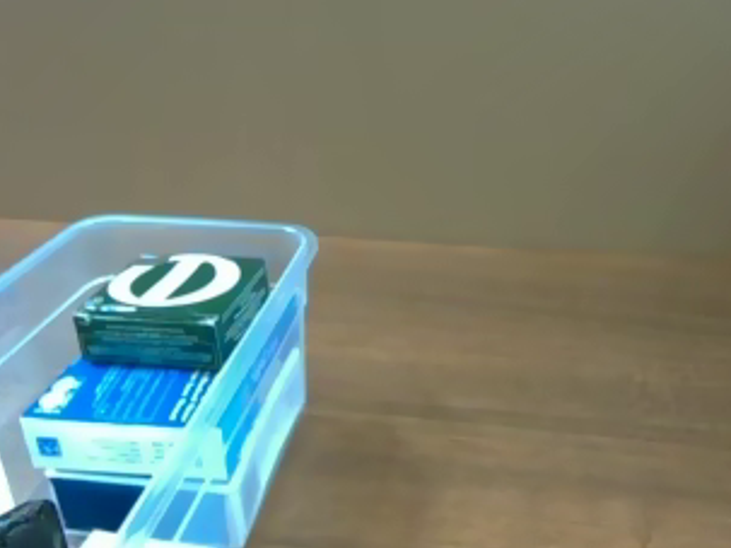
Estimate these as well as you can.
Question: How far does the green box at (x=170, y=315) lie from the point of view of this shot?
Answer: 32.0 centimeters.

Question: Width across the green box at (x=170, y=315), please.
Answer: 7.2 centimeters.

